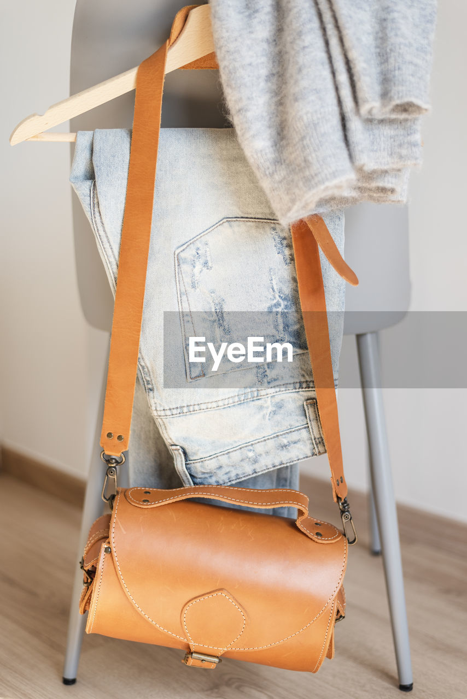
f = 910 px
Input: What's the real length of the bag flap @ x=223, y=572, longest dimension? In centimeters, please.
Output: around 21.4 cm
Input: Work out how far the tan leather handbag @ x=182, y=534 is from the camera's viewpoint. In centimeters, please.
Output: Roughly 85.9 cm.
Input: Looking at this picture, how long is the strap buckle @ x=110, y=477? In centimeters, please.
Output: I'd guess 5.2 cm.
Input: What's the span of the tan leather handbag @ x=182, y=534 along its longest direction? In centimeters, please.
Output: Looks like 60.8 cm.
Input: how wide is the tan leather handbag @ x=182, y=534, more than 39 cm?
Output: No
